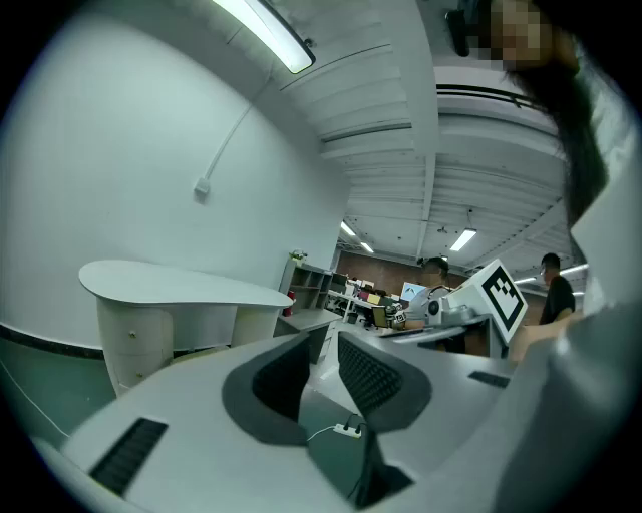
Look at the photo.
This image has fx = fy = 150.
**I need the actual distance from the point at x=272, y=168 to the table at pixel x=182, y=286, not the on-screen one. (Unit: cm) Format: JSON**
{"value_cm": 112.1}

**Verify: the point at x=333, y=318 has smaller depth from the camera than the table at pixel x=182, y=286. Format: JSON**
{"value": false}

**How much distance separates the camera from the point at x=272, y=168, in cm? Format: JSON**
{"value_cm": 117.8}

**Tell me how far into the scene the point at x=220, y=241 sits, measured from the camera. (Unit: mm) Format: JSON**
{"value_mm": 975}

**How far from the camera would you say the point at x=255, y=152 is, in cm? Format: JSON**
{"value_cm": 101.8}

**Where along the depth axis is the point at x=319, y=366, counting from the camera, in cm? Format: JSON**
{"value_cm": 165.9}

